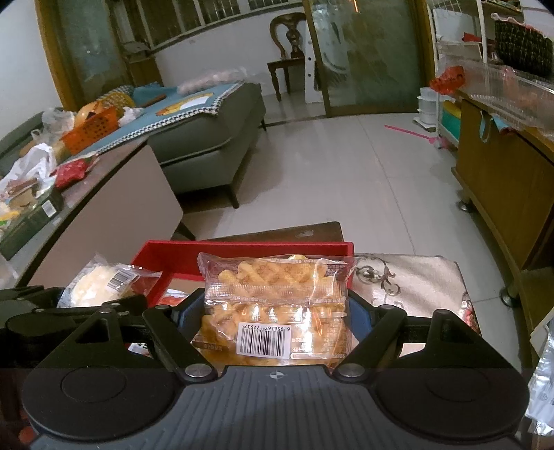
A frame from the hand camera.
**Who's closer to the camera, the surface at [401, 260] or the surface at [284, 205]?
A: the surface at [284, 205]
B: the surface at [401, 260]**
B

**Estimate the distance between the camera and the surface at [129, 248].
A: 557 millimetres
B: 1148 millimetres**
A

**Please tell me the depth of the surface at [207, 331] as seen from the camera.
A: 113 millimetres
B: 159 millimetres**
A

